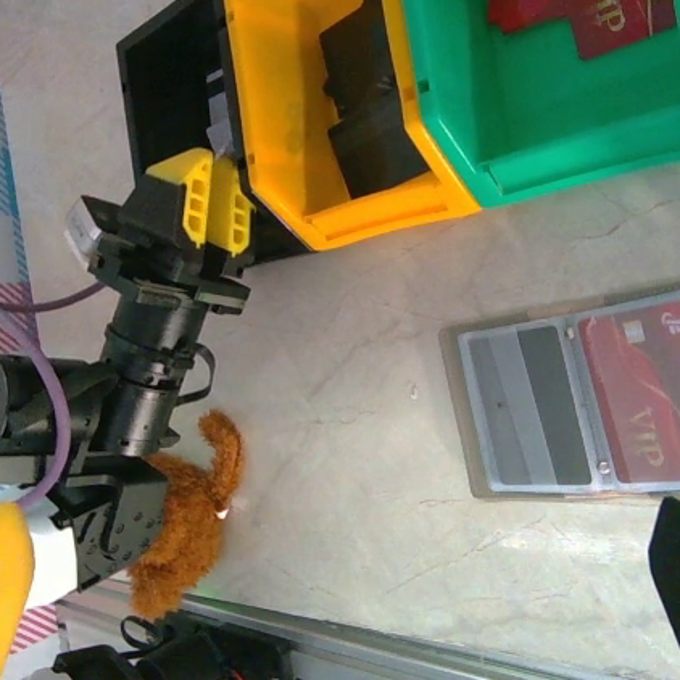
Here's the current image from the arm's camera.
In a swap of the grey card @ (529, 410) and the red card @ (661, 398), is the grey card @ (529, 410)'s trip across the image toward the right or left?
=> right
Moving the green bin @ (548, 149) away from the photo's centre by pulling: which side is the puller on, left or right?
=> right
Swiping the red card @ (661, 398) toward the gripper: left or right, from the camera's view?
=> left
